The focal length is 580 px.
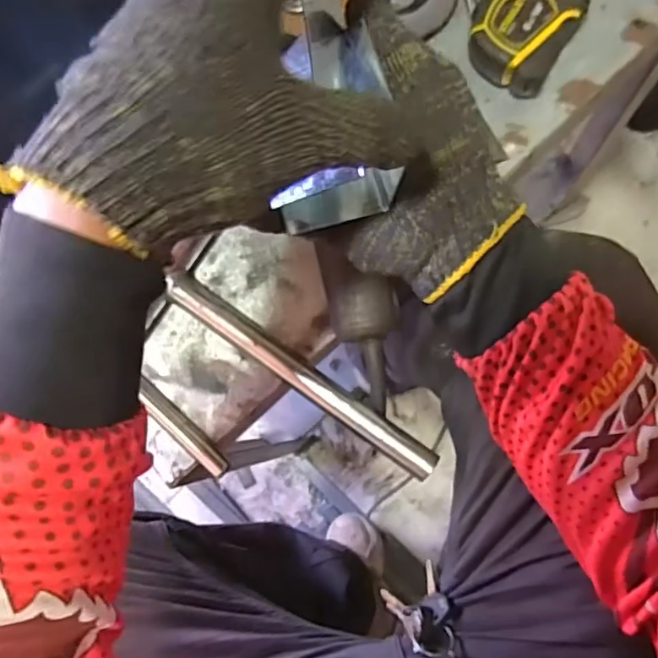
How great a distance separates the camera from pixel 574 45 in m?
0.486

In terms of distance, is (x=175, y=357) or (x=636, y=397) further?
(x=175, y=357)

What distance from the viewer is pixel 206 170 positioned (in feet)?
0.640

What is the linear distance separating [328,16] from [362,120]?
0.362 ft

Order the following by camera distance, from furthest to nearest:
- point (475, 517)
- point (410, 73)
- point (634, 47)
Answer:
1. point (634, 47)
2. point (475, 517)
3. point (410, 73)

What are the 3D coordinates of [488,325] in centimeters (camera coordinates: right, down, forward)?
(8.2, -0.1, 30.6)

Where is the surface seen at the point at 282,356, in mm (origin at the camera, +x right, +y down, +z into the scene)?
(-38, 24, 468)

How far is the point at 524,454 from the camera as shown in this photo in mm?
321

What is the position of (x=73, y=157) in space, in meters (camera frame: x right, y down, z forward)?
(-0.080, -0.053, 0.185)

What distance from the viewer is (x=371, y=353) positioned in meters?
0.458

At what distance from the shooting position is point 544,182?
2.925 ft

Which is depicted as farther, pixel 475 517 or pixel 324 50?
pixel 475 517

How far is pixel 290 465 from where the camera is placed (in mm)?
996

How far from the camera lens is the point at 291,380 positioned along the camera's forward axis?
469 mm

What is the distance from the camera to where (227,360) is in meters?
0.494

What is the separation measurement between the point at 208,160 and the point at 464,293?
6.45 inches

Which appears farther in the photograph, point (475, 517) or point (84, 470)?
point (475, 517)

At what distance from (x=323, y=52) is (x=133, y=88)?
0.150m

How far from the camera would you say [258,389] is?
48.4 centimetres

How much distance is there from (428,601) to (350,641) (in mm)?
84

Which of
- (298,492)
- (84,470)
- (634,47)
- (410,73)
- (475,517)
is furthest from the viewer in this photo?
(298,492)

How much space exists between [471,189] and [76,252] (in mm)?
188

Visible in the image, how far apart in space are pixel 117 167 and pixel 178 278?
0.301 m
